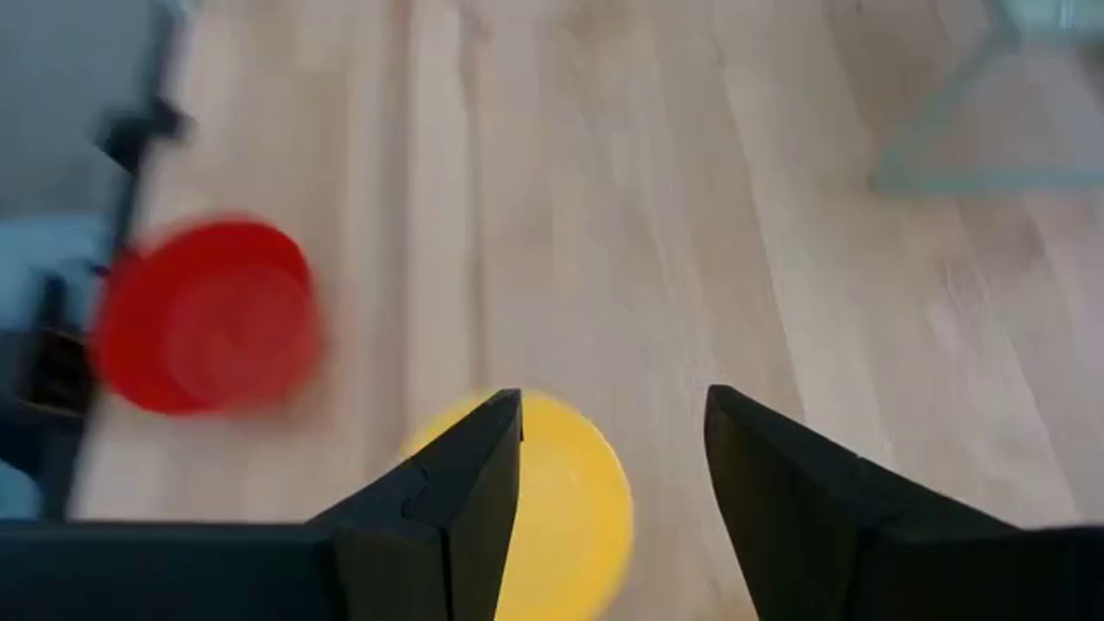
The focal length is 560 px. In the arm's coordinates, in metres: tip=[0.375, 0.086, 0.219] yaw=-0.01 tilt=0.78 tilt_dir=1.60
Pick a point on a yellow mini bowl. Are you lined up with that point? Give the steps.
Yellow mini bowl: pixel (539, 497)
Where the gripper would land, going straight down: (589, 503)
Gap right in the picture ≈ -0.028 m
Gap up in the picture ≈ 0.004 m
Picture right, in the arm's axes = (cos(yaw), sin(yaw)) = (cos(-0.01), sin(-0.01)) = (1.000, -0.010)
Picture up, in the arm's axes = (-sin(yaw), cos(yaw)) = (0.010, 1.000)
Move = gap right × picture right + gap up × picture up = -0.028 × (1.000, -0.010) + 0.004 × (0.010, 1.000) = (-0.028, 0.004) m
New position = tip + move = (0.375, 0.086) + (-0.028, 0.004) = (0.347, 0.090) m
Distance to move = √((-0.028)² + 0.004²) = 0.028 m
Lined up (within 0.02 m)? 0.028 ≥ 0.02, so no
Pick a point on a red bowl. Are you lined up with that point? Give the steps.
Red bowl: pixel (206, 318)
Where the gripper would land, going straight down: (589, 503)
Gap right in the picture ≈ -0.237 m
Gap up in the picture ≈ 0.110 m
Picture right, in the arm's axes = (cos(yaw), sin(yaw)) = (cos(-0.01), sin(-0.01)) = (1.000, -0.010)
Picture up, in the arm's axes = (-sin(yaw), cos(yaw)) = (0.010, 1.000)
Move = gap right × picture right + gap up × picture up = -0.237 × (1.000, -0.010) + 0.110 × (0.010, 1.000) = (-0.236, 0.112) m
New position = tip + move = (0.375, 0.086) + (-0.236, 0.112) = (0.139, 0.198) m
Distance to move = √((-0.236)² + 0.112²) = 0.261 m
Lined up (within 0.02 m)? 0.261 ≥ 0.02, so no
